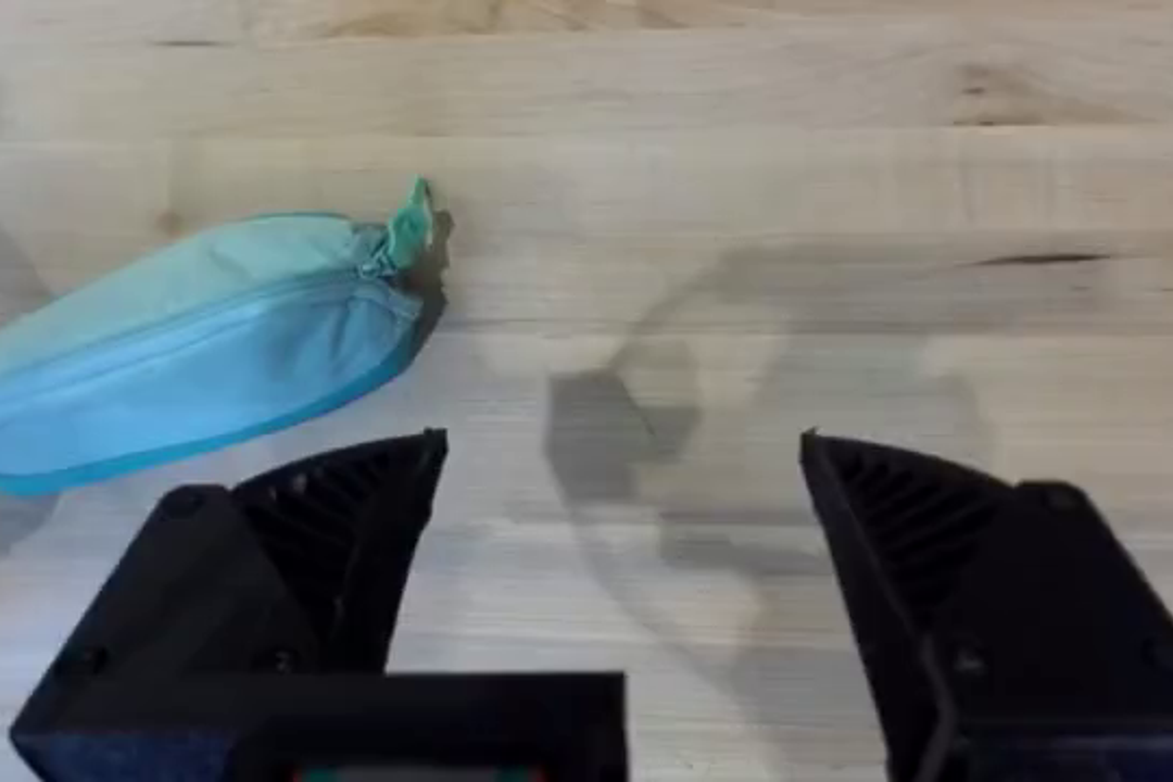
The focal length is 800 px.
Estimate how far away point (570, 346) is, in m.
0.37
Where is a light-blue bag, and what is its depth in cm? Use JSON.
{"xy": [246, 329], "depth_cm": 30.5}
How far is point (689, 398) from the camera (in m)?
0.37
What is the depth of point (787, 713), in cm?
37.3
